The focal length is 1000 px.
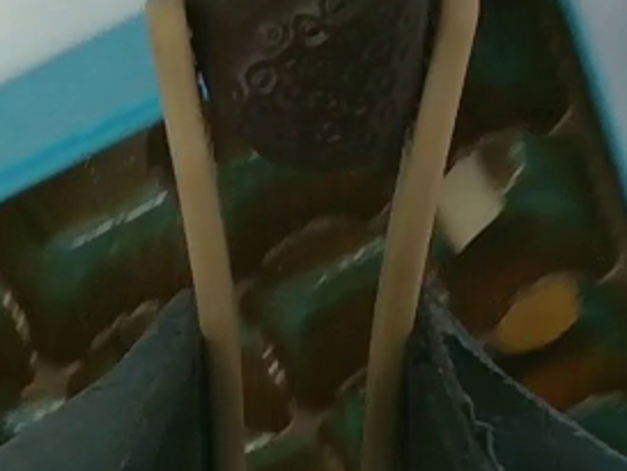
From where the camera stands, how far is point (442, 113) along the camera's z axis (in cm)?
11.4

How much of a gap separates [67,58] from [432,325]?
0.460ft

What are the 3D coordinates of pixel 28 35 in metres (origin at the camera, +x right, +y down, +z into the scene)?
(-0.067, -0.047, 0.231)

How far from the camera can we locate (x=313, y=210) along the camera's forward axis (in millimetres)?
221

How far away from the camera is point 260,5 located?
106 millimetres

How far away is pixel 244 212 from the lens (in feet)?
0.72

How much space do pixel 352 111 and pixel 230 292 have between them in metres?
0.03

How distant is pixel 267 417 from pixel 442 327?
125mm

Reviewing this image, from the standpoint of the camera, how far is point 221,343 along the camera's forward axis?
4.71 inches

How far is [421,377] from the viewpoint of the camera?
107 mm

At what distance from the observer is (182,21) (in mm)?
112

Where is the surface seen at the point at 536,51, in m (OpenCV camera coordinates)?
(0.046, -0.038, 0.201)

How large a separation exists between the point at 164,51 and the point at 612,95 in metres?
0.19

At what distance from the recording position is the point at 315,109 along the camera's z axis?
0.11 m

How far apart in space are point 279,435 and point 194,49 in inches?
5.71

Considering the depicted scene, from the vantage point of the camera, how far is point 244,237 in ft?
0.72

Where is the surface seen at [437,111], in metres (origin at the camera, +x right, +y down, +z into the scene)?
(0.014, -0.014, 0.114)

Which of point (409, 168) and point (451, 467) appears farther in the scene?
point (409, 168)
